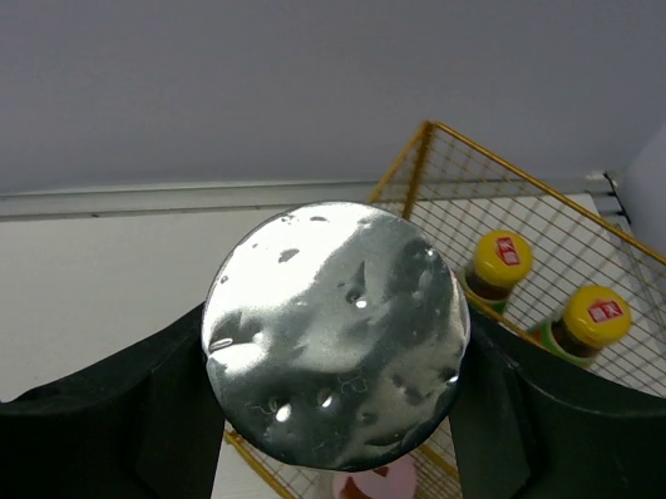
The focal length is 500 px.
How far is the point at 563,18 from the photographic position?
0.428 metres

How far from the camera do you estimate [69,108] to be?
476 mm

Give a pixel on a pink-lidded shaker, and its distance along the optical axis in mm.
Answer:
[371, 495], 286 mm

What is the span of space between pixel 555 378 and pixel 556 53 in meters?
0.467

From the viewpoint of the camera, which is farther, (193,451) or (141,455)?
(193,451)

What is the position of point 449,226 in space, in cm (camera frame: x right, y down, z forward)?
(13.2, -2.7, 55.8)

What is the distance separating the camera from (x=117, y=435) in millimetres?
74

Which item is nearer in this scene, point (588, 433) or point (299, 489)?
point (588, 433)

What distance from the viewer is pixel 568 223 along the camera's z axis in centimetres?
56.7

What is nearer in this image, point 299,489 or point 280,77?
point 299,489

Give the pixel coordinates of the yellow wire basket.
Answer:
[440, 136]

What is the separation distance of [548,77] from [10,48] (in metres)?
0.497

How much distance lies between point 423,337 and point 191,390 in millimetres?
51

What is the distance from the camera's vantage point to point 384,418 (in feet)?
0.323

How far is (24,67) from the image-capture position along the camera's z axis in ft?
1.416

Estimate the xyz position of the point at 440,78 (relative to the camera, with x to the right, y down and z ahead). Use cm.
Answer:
(10.6, -16.8, 47.7)

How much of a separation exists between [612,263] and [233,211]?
1.402 feet

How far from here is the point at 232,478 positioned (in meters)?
0.421

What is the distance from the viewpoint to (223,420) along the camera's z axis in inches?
5.15
